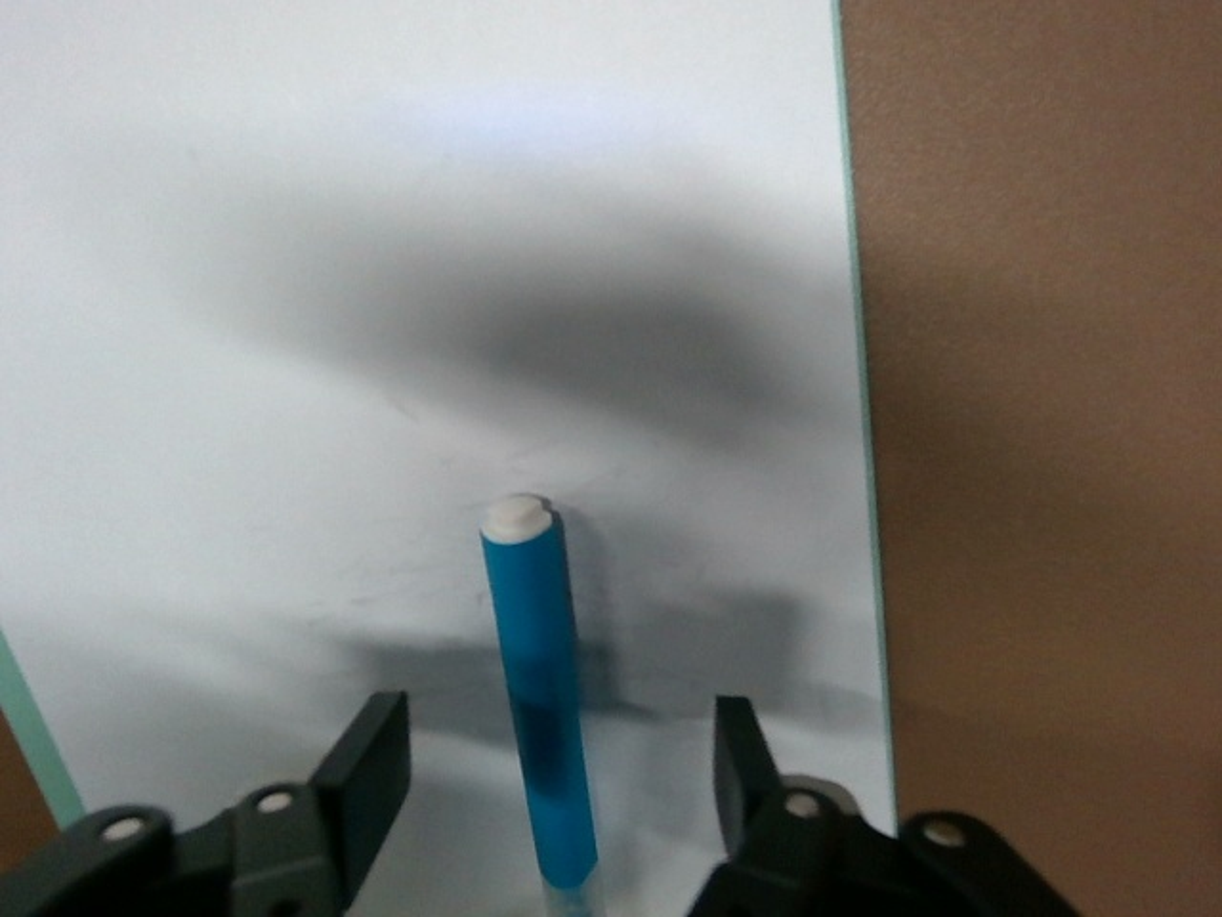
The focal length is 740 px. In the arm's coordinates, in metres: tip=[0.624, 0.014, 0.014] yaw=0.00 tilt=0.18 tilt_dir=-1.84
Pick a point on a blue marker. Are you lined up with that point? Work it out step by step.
Blue marker: at (531, 690)
Where the gripper would land: (568, 718)
Error right in the image ≈ -0.007 m
Error up in the image ≈ 0.008 m
Image right, in the arm's axes = (cos(yaw), sin(yaw)) = (cos(0.00), sin(0.00)) = (1.000, 0.000)
Image up, in the arm's axes = (-sin(yaw), cos(yaw)) = (0.000, 1.000)
Move = error right × image right + error up × image up = -0.007 × (1.000, 0.000) + 0.008 × (0.000, 1.000) = (-0.007, 0.008) m
Goal = tip + move = (0.624, 0.014) + (-0.007, 0.008) = (0.617, 0.022) m
Distance to move = √((-0.007)² + 0.008²) = 0.011 m
Lined up (within 0.02 m)? 0.011 < 0.02, so yes
